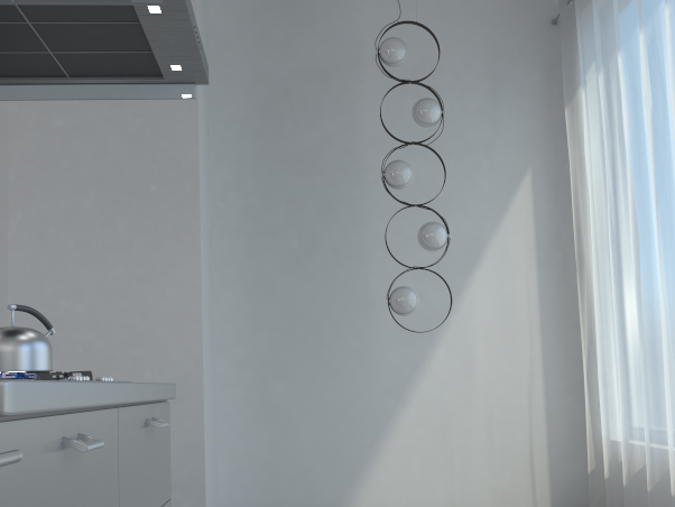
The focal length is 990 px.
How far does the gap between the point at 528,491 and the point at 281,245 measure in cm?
206

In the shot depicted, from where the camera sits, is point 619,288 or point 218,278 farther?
point 218,278

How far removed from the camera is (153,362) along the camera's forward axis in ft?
16.2

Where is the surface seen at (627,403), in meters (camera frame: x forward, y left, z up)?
(4.90, -1.46, -0.75)

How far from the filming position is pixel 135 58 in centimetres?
356

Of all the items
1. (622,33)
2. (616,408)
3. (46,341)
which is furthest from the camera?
(616,408)

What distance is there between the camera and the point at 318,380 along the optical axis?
5823 millimetres

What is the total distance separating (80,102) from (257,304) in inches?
60.5

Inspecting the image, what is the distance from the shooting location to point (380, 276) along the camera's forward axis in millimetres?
5919

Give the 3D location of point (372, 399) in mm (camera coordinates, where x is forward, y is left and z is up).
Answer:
(5824, -209, -858)

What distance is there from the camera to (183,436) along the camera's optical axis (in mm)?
4907

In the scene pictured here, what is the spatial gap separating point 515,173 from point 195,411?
8.04ft

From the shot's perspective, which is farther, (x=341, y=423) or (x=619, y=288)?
(x=341, y=423)

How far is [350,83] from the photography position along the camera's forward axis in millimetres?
6068

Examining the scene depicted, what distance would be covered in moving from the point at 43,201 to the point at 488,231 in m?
2.55

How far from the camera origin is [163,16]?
123 inches

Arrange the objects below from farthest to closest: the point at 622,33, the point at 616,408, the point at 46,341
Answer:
the point at 616,408, the point at 622,33, the point at 46,341

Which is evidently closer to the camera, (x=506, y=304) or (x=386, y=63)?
(x=386, y=63)

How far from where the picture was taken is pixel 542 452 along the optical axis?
582 cm

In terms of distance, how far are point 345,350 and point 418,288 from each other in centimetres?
57

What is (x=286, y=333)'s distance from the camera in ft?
19.2

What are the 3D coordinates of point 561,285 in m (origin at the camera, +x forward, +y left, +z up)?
(5.96, -1.36, -0.19)

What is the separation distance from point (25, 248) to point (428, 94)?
2.53 m
